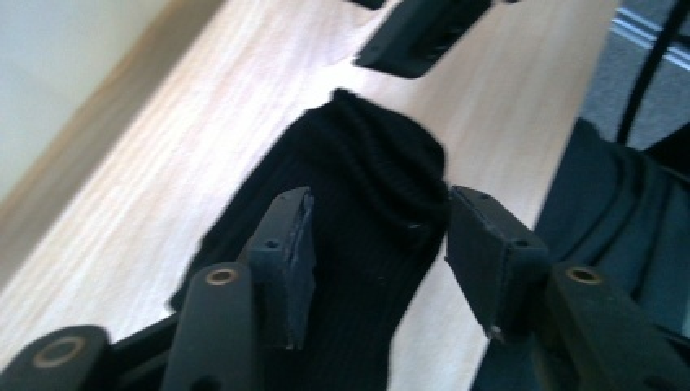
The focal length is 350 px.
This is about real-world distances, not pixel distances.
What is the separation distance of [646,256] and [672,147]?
14.5 centimetres

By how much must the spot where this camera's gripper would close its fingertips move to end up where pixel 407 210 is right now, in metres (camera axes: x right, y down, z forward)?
(0.019, 0.001, 0.051)

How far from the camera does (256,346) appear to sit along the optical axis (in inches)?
2.08

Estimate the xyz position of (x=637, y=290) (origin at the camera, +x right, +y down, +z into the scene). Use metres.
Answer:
(0.193, 0.063, 0.230)

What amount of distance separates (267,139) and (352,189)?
51mm

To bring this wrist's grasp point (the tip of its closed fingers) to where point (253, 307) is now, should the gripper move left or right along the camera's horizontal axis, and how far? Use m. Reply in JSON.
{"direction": "left", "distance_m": 0.027}

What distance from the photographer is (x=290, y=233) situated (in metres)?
0.082

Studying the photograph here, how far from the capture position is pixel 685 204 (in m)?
0.248

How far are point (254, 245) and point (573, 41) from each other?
23.0cm

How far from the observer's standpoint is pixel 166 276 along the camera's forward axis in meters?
0.160

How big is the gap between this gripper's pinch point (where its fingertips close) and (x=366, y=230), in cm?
5.2

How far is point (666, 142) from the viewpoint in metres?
0.322

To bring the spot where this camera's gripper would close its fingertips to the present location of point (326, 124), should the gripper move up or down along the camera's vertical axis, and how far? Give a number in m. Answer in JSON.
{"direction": "up", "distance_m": 0.041}

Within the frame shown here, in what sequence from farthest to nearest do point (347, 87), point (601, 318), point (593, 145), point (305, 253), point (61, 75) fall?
point (593, 145), point (347, 87), point (61, 75), point (305, 253), point (601, 318)

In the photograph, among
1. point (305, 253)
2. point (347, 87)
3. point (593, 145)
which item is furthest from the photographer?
point (593, 145)

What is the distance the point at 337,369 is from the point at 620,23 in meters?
1.383

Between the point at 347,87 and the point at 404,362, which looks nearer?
the point at 404,362

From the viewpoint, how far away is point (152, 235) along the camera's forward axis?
163 millimetres

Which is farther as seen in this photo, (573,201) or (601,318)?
(573,201)

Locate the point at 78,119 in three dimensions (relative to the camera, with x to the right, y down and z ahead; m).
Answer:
(-0.129, -0.037, 0.170)

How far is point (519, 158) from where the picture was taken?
18.9cm

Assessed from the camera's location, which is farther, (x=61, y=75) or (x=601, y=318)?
(x=61, y=75)

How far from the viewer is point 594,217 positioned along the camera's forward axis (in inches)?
9.62

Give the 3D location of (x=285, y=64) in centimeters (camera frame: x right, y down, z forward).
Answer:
(-3.1, -7.0, 18.8)

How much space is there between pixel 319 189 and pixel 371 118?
0.044m

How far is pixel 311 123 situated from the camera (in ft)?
0.564

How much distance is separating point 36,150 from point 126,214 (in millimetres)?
47
